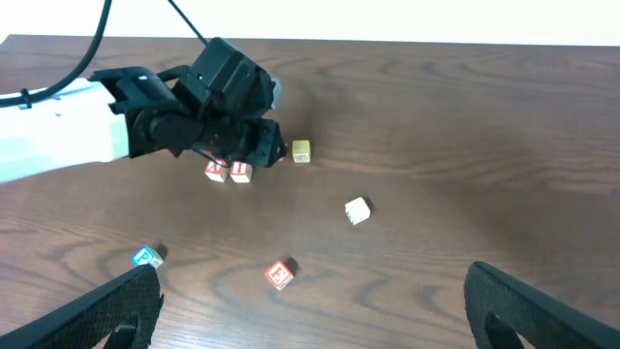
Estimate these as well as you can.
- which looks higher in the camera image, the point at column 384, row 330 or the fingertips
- the fingertips
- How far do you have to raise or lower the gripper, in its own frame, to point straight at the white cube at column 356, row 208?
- 19.5 cm down
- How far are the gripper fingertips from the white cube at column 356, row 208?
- ~42.7 cm
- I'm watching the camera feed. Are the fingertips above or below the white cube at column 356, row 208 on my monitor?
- below
